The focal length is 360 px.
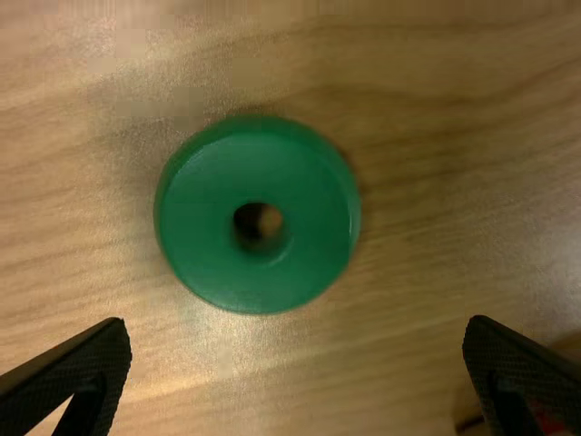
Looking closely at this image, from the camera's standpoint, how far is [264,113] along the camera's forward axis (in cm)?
10.4

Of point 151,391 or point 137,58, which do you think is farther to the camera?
point 151,391

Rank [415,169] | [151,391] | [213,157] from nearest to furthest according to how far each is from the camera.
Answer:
1. [213,157]
2. [415,169]
3. [151,391]

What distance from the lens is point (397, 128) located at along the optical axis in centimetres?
10.7

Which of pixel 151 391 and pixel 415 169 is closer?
pixel 415 169

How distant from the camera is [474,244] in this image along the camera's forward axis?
12.0cm

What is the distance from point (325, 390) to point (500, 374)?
3.20 inches

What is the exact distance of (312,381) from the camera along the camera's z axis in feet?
0.438

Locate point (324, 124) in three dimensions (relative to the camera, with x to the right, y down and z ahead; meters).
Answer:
(0.009, -0.027, 0.106)

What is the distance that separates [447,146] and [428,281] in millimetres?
46

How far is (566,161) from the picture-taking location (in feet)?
0.369

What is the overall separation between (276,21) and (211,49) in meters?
0.020

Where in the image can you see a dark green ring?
(303, 260)

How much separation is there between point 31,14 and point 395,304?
139 mm

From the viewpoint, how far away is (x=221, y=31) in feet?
0.316

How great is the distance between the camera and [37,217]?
10.9cm

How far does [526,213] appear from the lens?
11.7 cm

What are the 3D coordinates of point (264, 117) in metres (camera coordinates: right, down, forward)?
(-0.008, -0.026, 0.095)
